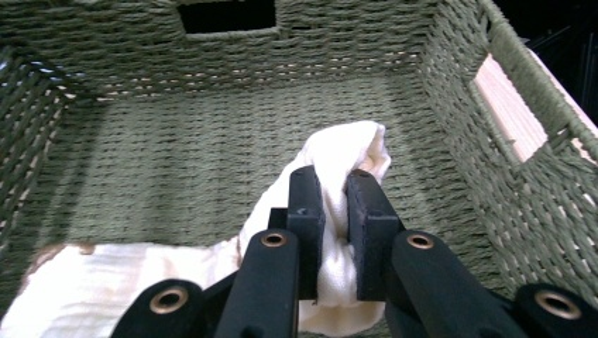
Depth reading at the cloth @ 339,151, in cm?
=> 9.7 cm
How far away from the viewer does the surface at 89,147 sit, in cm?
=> 29.2 cm
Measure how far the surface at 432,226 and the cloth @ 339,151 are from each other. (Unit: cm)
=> 18.1 cm
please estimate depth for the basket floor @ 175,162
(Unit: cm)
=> 28.2 cm
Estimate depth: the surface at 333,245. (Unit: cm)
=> 8.5 cm
